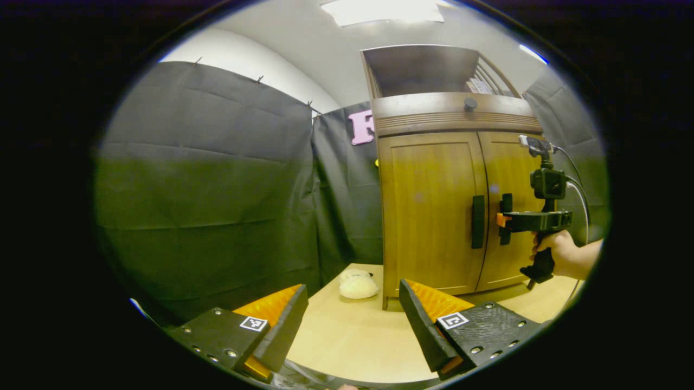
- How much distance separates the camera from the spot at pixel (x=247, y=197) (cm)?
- Around 105.5 cm.
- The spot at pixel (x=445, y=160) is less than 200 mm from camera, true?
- No
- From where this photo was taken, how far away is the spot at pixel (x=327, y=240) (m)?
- Around 1.548 m.
